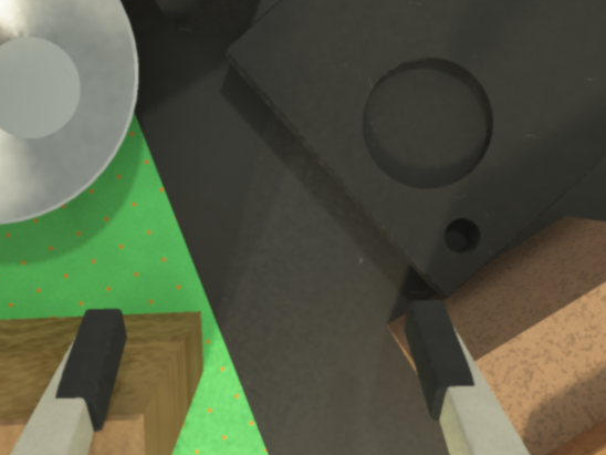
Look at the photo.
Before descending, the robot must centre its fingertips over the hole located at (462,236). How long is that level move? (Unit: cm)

6.4 cm.

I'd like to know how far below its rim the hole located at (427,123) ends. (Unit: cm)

0.5 cm.

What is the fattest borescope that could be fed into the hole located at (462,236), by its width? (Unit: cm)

1.2 cm.

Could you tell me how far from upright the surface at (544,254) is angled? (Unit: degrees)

0°.

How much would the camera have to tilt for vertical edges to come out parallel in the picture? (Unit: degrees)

84°.

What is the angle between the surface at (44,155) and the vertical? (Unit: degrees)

45°.

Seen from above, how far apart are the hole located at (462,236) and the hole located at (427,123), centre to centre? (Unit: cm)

3.8 cm.

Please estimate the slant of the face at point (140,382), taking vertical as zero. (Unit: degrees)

0°.

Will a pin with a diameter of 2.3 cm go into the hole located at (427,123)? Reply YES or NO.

YES.

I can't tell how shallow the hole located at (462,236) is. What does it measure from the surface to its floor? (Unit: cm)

0.9 cm.

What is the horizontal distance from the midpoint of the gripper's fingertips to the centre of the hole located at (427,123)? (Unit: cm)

7.1 cm.

